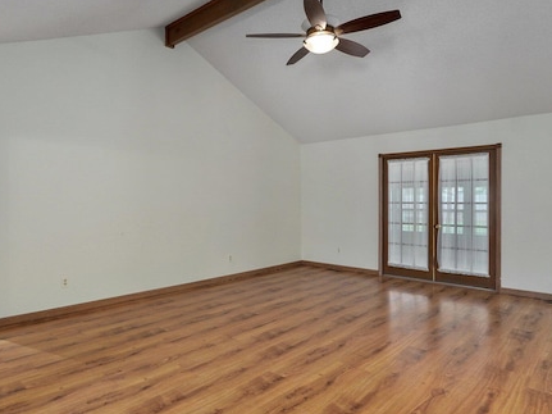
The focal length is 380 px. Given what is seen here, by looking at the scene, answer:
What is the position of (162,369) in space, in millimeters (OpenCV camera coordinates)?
(-891, 1261, 2852)

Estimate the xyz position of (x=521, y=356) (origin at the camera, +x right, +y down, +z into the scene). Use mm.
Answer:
(2050, 1264, 3388)

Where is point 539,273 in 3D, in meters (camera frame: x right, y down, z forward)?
(3.55, 0.91, 5.49)

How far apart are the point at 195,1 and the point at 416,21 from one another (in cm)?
247

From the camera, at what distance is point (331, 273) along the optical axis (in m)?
6.95

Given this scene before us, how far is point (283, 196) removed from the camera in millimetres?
7348

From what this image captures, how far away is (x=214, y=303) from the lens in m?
4.81

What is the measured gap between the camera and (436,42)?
4.50 m

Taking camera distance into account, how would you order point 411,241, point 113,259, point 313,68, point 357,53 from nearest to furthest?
point 357,53 → point 113,259 → point 313,68 → point 411,241

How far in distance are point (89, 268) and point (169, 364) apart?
2038 millimetres

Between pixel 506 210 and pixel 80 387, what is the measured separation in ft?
18.8

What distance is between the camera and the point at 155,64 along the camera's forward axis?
5.06 meters

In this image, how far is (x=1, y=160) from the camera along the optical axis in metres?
3.68

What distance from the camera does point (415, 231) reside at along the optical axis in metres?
6.58

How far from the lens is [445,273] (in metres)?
6.29

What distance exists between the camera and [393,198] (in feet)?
22.3

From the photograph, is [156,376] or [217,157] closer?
[156,376]

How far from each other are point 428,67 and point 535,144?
6.37ft

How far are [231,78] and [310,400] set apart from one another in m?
5.09

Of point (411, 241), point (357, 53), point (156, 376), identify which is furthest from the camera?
point (411, 241)

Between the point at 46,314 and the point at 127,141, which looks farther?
the point at 127,141

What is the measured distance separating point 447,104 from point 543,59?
4.15 ft

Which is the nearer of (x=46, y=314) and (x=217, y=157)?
(x=46, y=314)
